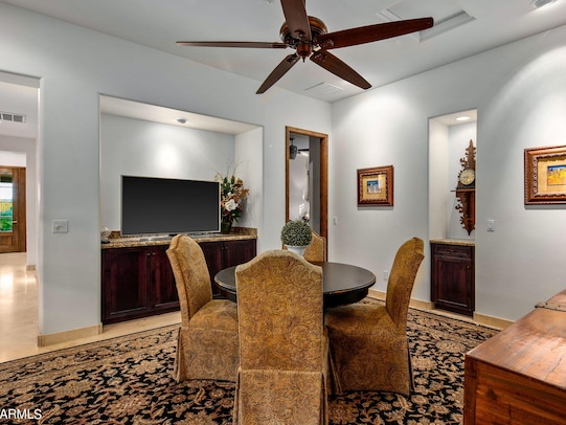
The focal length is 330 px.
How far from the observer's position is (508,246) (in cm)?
338

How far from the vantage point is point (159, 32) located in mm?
3424

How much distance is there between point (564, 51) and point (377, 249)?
119 inches

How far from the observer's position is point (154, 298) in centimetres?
398

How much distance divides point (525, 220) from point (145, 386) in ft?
12.3

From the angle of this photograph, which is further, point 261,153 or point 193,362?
point 261,153

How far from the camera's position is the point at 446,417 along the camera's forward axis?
1.94 meters

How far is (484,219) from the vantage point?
3.58m

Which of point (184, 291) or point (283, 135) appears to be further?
point (283, 135)

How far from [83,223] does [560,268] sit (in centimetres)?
468

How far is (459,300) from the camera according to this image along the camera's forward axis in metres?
3.84

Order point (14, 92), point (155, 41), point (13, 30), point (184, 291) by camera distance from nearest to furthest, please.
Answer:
1. point (184, 291)
2. point (13, 30)
3. point (155, 41)
4. point (14, 92)

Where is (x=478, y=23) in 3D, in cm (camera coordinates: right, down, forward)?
(186, -179, 301)

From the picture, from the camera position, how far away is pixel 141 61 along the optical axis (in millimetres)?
3710

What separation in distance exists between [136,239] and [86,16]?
2.40 metres

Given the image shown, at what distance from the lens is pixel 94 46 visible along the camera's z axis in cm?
343

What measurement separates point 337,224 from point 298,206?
10.1ft

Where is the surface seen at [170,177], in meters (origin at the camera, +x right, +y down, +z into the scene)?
(-1.59, -0.50, 4.77)

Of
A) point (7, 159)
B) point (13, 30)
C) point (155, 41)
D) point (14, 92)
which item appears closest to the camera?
point (13, 30)

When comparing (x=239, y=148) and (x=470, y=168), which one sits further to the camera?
(x=239, y=148)

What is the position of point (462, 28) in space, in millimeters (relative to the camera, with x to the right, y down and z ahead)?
(1763, -1795, 3115)

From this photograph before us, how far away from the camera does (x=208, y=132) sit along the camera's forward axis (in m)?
5.05

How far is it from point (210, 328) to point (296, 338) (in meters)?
0.94
